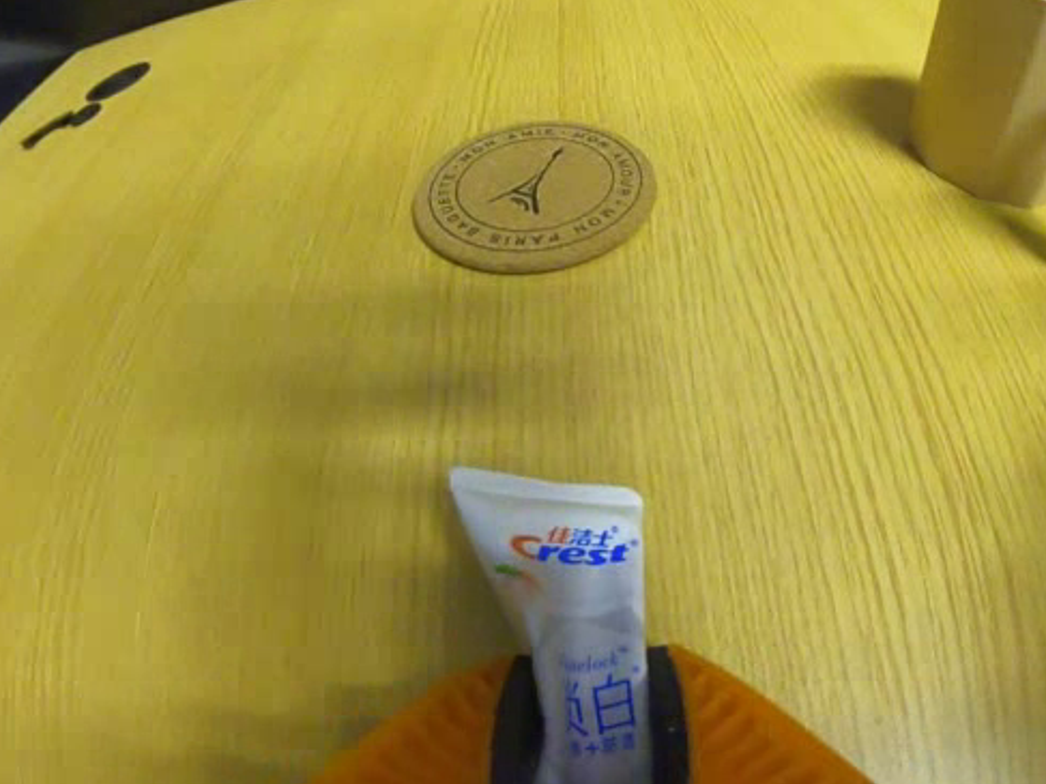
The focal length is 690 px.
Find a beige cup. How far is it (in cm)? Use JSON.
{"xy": [1019, 76], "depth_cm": 18.4}
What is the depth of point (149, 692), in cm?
14.4
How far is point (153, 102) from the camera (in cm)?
33.5
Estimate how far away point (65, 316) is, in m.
0.231
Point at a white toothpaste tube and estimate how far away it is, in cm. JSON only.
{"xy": [578, 613], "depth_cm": 13.0}
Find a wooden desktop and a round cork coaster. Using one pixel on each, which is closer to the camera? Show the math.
Wooden desktop: at (84, 484), depth ≈ 18.4 cm
Round cork coaster: at (533, 198), depth ≈ 24.8 cm
Depths: 18.4 < 24.8
Answer: wooden desktop
